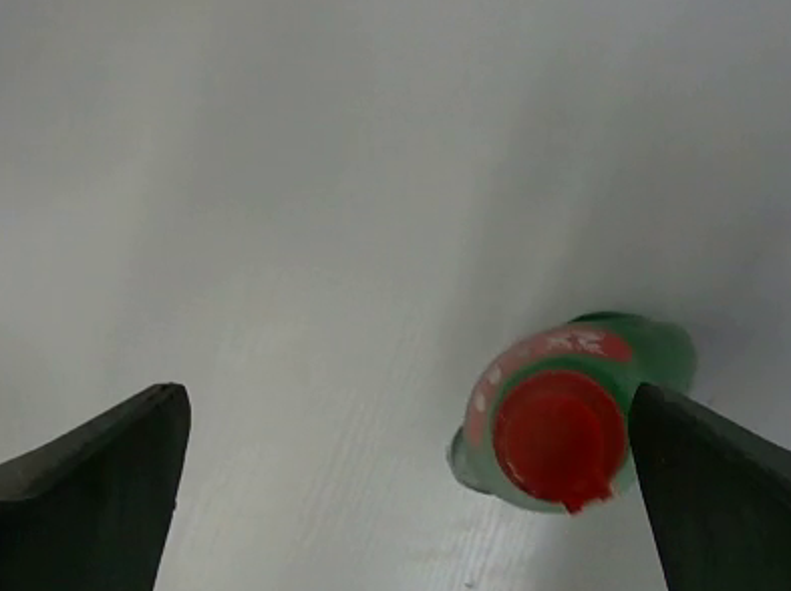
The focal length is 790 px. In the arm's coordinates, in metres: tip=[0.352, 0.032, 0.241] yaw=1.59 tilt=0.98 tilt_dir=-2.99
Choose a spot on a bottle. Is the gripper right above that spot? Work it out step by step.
Bottle: pixel (542, 445)
Where the gripper would land: (503, 386)
Error right in the picture ≈ 0.024 m
Error up in the picture ≈ -0.011 m
Picture right, in the arm's axes = (cos(yaw), sin(yaw)) = (cos(1.59), sin(1.59)) = (-0.019, 1.000)
Picture up, in the arm's axes = (-sin(yaw), cos(yaw)) = (-1.000, -0.019)
Move = error right × picture right + error up × picture up = 0.024 × (-0.019, 1.000) + (-0.011) × (-1.000, -0.019) = (0.011, 0.024) m
New position = tip + move = (0.352, 0.032) + (0.011, 0.024) = (0.363, 0.056) m
Distance to move = √(0.011² + 0.024²) = 0.026 m
Lined up (within 0.02 m)? 0.026 ≥ 0.02, so no
